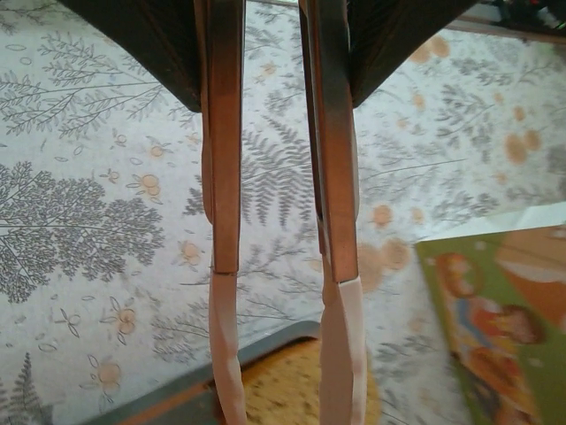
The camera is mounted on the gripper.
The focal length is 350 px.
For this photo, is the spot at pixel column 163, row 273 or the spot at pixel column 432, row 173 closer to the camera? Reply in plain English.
Between the spot at pixel column 163, row 273 and the spot at pixel column 432, row 173, the one closer to the camera is the spot at pixel column 163, row 273.

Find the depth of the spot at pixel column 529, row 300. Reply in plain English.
The camera is separated from the spot at pixel column 529, row 300 by 24.4 cm.

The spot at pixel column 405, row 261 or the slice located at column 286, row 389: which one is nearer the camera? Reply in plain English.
Of the spot at pixel column 405, row 261 and the slice located at column 286, row 389, the camera is closer to the slice located at column 286, row 389.

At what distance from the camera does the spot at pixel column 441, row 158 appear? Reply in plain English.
The distance between the lens and the spot at pixel column 441, row 158 is 37.5 cm.

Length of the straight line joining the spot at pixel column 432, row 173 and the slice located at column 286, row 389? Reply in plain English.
Measured point to point, the spot at pixel column 432, row 173 and the slice located at column 286, row 389 are 25.9 cm apart.

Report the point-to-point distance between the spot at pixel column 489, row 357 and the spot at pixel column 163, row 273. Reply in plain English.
The actual distance between the spot at pixel column 489, row 357 and the spot at pixel column 163, row 273 is close to 27.3 cm.

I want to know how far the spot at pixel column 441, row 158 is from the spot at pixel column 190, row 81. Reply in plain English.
The spot at pixel column 441, row 158 and the spot at pixel column 190, row 81 sit about 35.8 cm from each other.

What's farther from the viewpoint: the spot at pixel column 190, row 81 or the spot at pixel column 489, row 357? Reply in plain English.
Of the spot at pixel column 190, row 81 and the spot at pixel column 489, row 357, the more distant from the viewpoint is the spot at pixel column 489, row 357.

